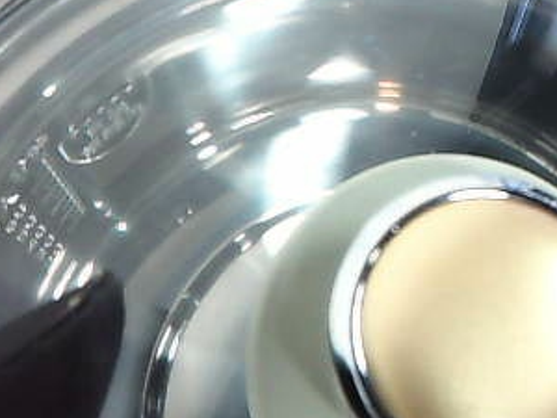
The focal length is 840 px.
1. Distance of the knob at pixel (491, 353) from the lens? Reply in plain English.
123 millimetres.
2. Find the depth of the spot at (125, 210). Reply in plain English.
Maybe 241 millimetres.
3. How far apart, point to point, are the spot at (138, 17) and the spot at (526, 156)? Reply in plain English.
It comes to 126 millimetres.
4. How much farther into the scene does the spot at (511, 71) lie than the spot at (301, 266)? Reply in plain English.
Something like 91 millimetres.
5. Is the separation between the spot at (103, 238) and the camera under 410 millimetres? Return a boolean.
True
